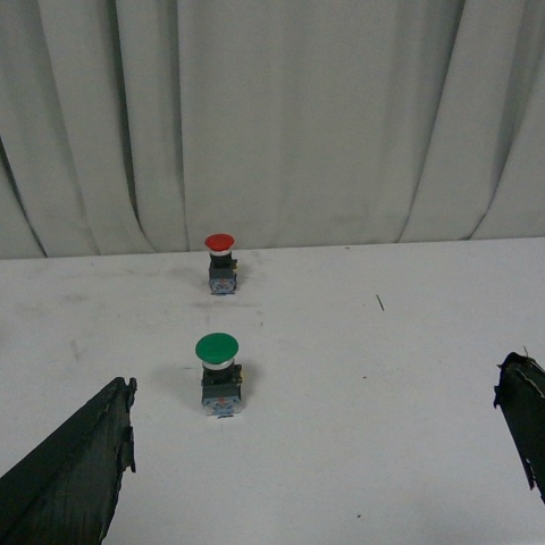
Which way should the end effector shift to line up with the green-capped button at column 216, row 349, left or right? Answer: left
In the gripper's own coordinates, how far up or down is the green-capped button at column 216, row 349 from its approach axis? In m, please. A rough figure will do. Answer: 0.19 down
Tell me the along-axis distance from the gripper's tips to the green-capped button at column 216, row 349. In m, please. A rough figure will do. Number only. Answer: 0.24
